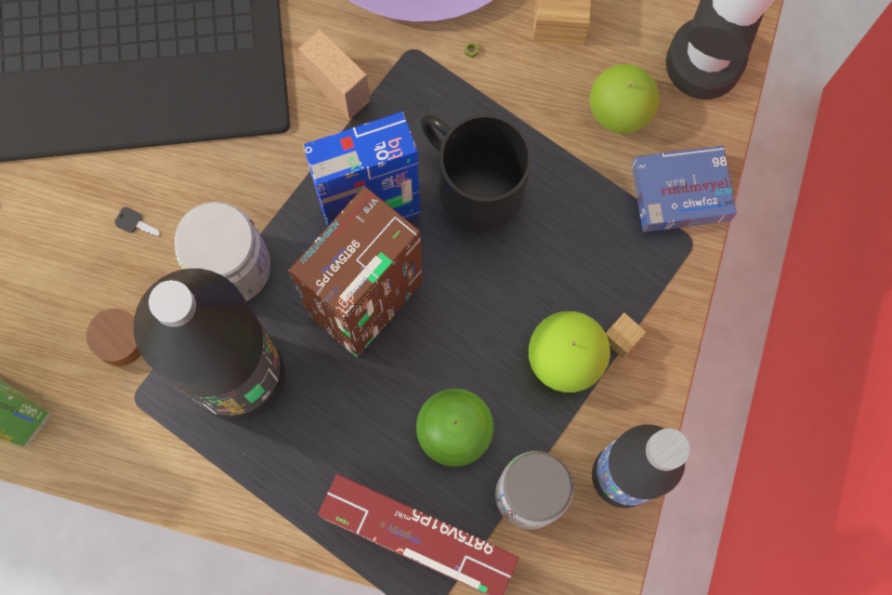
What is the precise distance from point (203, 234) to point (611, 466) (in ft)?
1.332

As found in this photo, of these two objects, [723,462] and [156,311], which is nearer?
[156,311]

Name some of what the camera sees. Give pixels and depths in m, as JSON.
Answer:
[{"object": "jar", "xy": [224, 245], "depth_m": 1.104}]

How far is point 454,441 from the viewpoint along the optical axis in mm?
1106

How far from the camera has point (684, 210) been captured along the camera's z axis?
119.3 centimetres

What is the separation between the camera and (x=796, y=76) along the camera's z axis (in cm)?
203.9

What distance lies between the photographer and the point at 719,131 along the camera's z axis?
1.240 metres

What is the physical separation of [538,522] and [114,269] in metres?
0.472

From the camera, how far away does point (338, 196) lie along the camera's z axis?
1.080 metres

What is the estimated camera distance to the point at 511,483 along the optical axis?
1.052 m

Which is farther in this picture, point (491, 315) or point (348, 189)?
point (491, 315)

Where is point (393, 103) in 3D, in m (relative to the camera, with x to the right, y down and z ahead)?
(-0.052, -0.191, 1.242)

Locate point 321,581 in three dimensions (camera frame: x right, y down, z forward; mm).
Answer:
(-183, 418, 1853)

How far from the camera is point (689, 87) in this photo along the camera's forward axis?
122.7 cm

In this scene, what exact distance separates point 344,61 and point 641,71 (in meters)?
0.282

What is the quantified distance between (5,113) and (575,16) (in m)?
0.562

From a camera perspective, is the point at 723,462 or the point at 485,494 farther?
the point at 723,462

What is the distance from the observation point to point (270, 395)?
3.740ft
